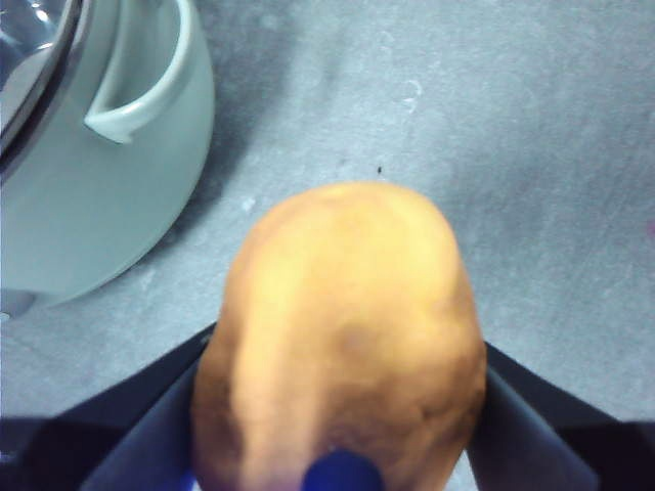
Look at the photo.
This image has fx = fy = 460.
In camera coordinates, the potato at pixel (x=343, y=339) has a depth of 7.8 cm.
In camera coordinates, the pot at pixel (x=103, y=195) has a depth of 21.7 cm.
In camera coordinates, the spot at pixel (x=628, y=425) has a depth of 6.3 cm.
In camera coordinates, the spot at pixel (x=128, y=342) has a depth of 29.8 cm.
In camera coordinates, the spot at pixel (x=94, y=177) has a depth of 20.7 cm.
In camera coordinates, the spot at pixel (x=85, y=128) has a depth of 18.8 cm.
